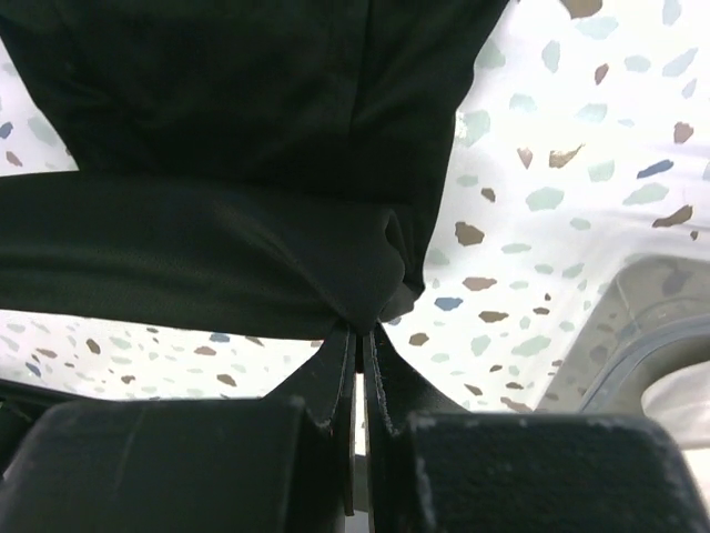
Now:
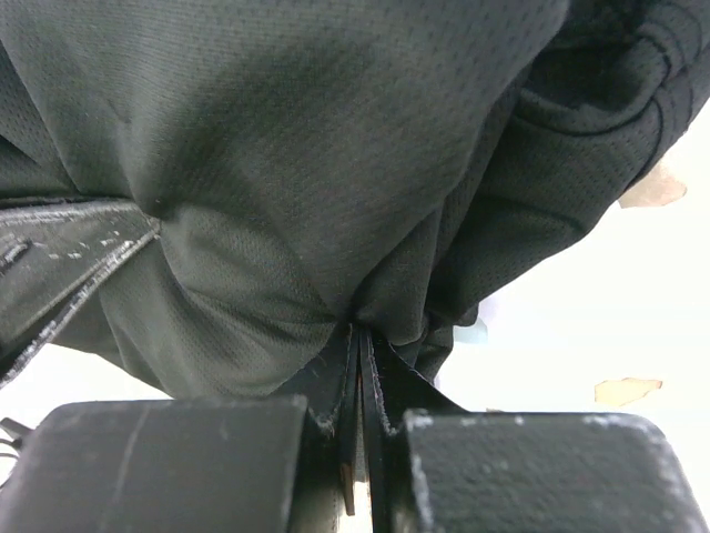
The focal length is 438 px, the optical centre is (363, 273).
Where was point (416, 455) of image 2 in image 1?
on the gripper
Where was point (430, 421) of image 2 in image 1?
on the gripper
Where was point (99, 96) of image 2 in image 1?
out of view
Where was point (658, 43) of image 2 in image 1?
out of view
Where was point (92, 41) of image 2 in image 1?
out of view
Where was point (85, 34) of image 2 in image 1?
out of view
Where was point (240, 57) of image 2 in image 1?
out of view
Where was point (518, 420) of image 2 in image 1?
on the gripper
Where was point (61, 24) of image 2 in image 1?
out of view
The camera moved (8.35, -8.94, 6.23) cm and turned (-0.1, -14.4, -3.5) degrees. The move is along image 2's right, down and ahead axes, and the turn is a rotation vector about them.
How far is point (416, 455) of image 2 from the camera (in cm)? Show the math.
Match in image 1: it moves with the camera, so can't triangulate
Estimated depth ≈ 3.1 cm
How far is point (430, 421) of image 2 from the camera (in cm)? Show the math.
Match in image 1: it moves with the camera, so can't triangulate
Estimated depth ≈ 3.3 cm
